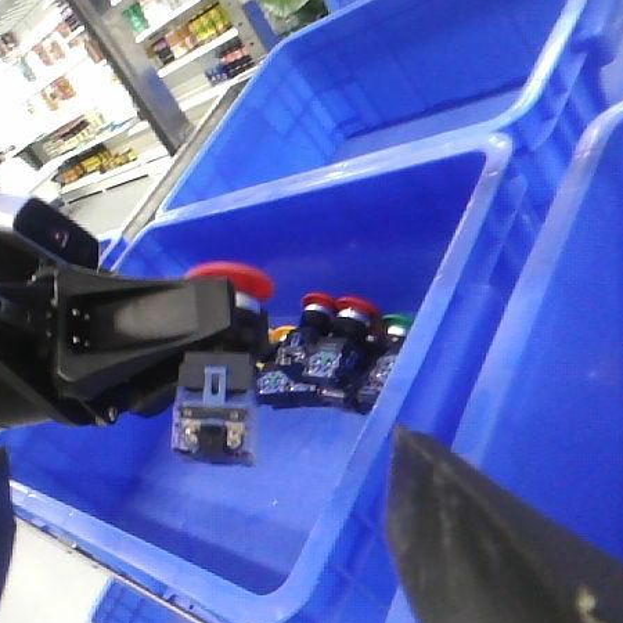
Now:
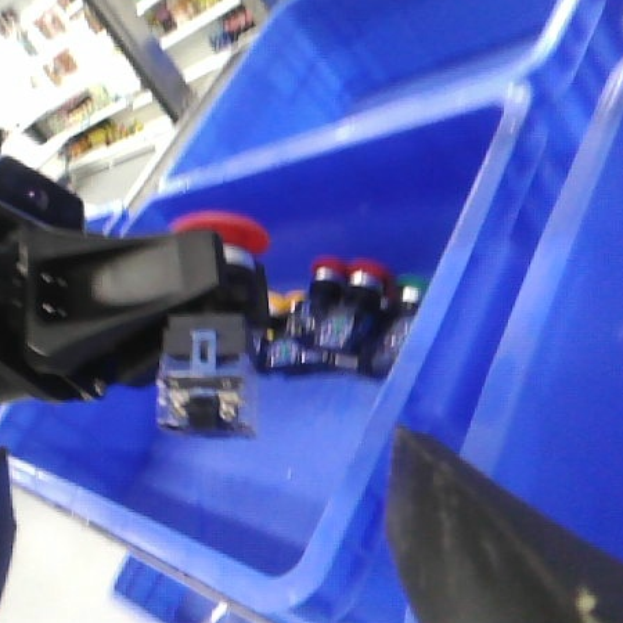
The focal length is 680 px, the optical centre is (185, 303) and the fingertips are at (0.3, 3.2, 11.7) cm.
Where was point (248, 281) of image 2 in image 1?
[254, 324]
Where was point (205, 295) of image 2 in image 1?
[217, 335]
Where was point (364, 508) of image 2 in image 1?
[349, 532]
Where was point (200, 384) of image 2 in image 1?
[211, 415]
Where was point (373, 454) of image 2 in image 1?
[357, 482]
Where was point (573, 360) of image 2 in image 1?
[546, 397]
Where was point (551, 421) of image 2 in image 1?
[524, 454]
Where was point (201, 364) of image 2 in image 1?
[212, 397]
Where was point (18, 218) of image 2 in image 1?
[41, 254]
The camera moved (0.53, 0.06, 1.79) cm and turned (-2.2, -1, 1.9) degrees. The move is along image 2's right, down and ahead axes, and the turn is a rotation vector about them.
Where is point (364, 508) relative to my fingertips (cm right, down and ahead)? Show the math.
Same point in image 1: (349, 532)
Lens distortion: small
With the camera's turn undone = (349, 532) rotated by (2.2, 1, -1.9) degrees = (367, 499)
Disparity in y = 499 - 508 = -9 px, too small to triangulate
Depth by eye: about 29.2 cm
Right of the camera = (x - centre x) * depth / focal length = (364 - 185) * 29.2 / 680 = 7.7 cm
Down from the camera = (y - centre y) * depth / focal length = (508 - 303) * 29.2 / 680 = 8.8 cm
From the fingertips = (right, down, depth) - fingertips = (7.7, 8.8, 29.2) - (0.3, 3.2, 11.7) = (7.4, 5.6, 17.5) cm
Between the fingers? no
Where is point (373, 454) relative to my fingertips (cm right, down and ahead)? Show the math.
Same point in image 1: (357, 482)
Lens distortion: small
With the camera's turn undone = (357, 482) rotated by (2.2, 1, -1.9) degrees = (373, 449)
Disparity in y = 449 - 454 = -5 px, too small to triangulate
Depth by eye: about 29.8 cm
Right of the camera = (x - centre x) * depth / focal length = (373 - 185) * 29.8 / 680 = 8.2 cm
Down from the camera = (y - centre y) * depth / focal length = (454 - 303) * 29.8 / 680 = 6.6 cm
From the fingertips = (right, down, depth) - fingertips = (8.2, 6.6, 29.8) - (0.3, 3.2, 11.7) = (7.9, 3.4, 18.1) cm
Between the fingers? no
